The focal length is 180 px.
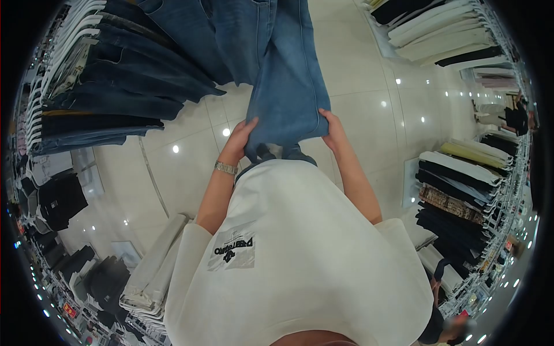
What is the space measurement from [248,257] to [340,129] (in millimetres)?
406

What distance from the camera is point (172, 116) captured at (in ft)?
3.568

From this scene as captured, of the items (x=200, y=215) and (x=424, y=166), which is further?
(x=424, y=166)

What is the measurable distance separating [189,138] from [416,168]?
220.0cm

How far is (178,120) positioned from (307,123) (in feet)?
4.198

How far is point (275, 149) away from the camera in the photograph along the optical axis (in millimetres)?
1473

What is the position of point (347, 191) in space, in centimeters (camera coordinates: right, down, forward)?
(20.0, 6.1, 47.0)

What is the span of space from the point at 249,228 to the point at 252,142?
0.281m

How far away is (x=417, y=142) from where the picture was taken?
4.689 ft

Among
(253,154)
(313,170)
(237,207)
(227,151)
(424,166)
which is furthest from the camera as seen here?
(424,166)

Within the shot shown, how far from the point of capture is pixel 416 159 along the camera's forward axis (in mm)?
1316

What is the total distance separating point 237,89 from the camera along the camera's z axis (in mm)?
1341

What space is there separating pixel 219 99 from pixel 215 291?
1.444 metres

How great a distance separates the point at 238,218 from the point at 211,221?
13.7cm

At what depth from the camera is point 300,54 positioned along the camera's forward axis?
1.514 ft

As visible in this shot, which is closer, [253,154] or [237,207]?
[237,207]

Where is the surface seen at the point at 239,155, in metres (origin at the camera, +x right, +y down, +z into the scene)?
(-0.105, -0.042, 0.488)

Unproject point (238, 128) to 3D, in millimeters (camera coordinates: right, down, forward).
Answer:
(-105, -116, 480)

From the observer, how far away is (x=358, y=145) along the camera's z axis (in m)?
1.501

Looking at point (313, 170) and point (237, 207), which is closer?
point (237, 207)

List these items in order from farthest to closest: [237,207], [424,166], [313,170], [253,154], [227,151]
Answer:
1. [424,166]
2. [253,154]
3. [227,151]
4. [313,170]
5. [237,207]

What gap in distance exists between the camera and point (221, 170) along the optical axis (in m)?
0.456

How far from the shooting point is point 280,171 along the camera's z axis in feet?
1.284
